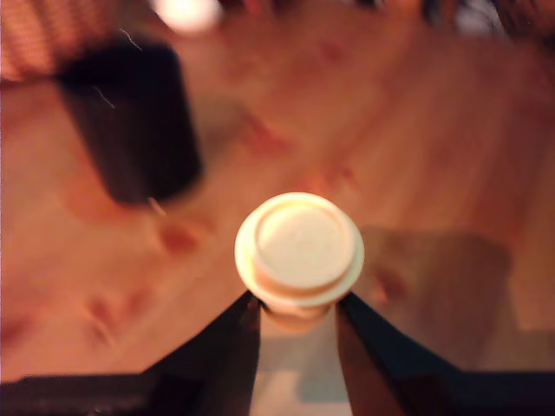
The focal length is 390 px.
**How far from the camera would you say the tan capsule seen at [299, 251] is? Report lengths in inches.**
4.3 in

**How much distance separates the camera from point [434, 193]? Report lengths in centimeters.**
32.0 cm

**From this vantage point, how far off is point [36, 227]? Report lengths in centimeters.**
29.7 cm

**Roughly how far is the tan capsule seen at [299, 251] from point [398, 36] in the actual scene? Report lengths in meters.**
0.498 m

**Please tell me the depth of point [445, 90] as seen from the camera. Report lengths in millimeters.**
428 mm

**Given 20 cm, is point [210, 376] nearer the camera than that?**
Yes

